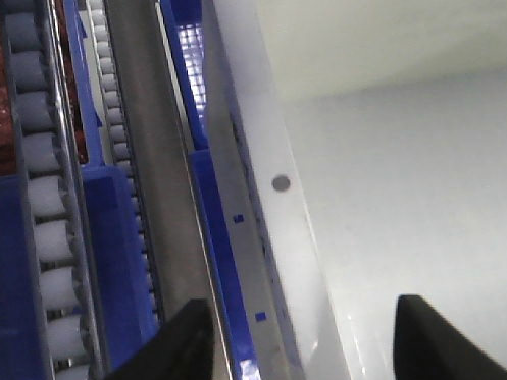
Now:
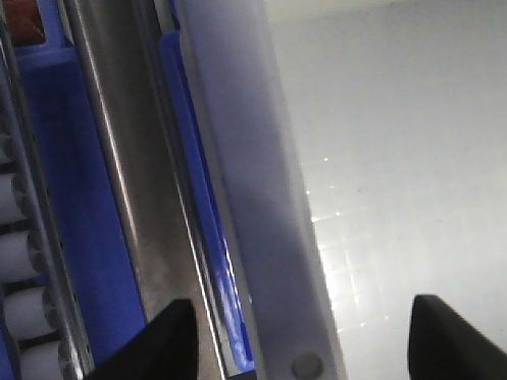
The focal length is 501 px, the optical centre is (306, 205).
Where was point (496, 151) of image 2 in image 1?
[459, 197]
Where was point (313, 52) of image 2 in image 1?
[305, 123]
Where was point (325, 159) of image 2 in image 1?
[318, 202]
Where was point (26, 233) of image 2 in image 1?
[70, 268]
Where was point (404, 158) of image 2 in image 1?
[382, 202]
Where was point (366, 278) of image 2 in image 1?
[357, 302]
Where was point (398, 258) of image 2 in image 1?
[384, 285]
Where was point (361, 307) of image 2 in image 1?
[355, 328]
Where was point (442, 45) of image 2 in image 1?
[405, 118]
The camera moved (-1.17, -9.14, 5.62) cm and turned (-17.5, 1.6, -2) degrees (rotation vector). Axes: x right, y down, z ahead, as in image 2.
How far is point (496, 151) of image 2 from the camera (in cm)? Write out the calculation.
Match in image 1: (459, 197)
Lens distortion: small
Without the rotation = (459, 197) rotated by (17.5, -1.6, 2) degrees = (454, 44)
Shift in y = 44 - 151 = -107 px
Pixels from centre = 44 - 205 = -161 px
Depth = (focal length · move down - pixels from centre · move ahead) / shift = (501 · (-9.14) - (-161) · 5.62) / (-107) = (-4579.14 - (-904.82)) / (-107) = -3674.32 / (-107) = 34.3 cm
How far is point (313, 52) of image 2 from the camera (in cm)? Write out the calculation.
Match in image 1: (305, 123)
Lens distortion: small
Without the rotation = (305, 123) rotated by (17.5, -1.6, 2) degrees = (296, -48)
Shift in y = -48 - 52 = -100 px
Pixels from centre = -48 - 205 = -253 px
Depth = (focal length · move down - pixels from centre · move ahead) / shift = (501 · (-9.14) - (-253) · 5.62) / (-100) = (-4579.14 - (-1421.86)) / (-100) = -3157.28 / (-100) = 31.6 cm
